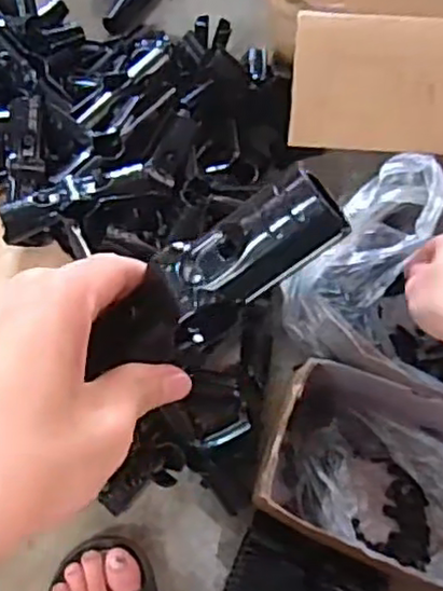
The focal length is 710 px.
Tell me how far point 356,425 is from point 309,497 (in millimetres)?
93

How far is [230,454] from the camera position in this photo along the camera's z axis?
701 millimetres

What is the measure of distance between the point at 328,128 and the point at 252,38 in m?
0.242

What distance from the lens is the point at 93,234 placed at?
612mm

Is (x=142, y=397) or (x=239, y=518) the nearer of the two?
(x=142, y=397)

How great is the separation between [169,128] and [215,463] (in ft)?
1.051

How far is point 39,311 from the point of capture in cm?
23.3

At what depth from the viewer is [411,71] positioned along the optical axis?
75.0cm

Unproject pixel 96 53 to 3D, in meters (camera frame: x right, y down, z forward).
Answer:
(-0.144, -0.275, 0.791)

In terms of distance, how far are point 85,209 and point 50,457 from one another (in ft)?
1.345

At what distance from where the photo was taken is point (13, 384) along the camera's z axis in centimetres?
22.0

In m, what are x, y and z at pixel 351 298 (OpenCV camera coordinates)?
(0.115, 0.002, 0.670)

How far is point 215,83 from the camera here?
2.519 ft

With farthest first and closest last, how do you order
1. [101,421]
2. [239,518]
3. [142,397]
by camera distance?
[239,518], [142,397], [101,421]

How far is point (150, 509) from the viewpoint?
0.702m

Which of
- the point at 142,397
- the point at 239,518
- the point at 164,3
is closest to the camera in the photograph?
the point at 142,397

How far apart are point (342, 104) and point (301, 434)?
33.5cm

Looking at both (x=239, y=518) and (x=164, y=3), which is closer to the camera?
(x=239, y=518)

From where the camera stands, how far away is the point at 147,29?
848 mm

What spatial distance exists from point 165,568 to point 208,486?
88 mm

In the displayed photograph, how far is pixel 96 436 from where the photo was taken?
0.774 ft

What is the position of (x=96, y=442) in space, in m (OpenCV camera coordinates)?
(-0.042, 0.049, 0.235)
